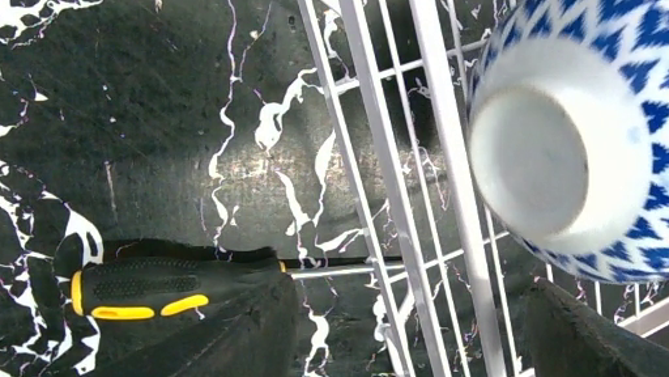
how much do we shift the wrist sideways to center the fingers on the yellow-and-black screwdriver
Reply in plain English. Probably 11.3 centimetres to the left.
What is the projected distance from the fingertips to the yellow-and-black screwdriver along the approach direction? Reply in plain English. That'd be 3.8 centimetres.
